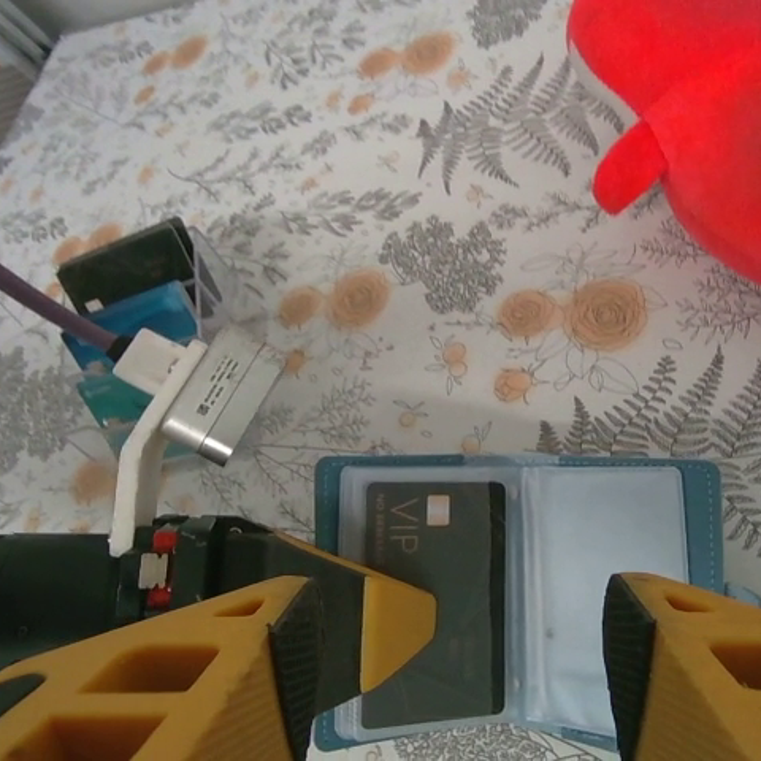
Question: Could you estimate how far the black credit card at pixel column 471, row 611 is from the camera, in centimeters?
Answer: 23.0

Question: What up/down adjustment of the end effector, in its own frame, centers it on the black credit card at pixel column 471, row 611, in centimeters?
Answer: 10.6 down

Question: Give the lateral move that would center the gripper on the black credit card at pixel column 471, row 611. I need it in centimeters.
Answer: 0.4 to the right

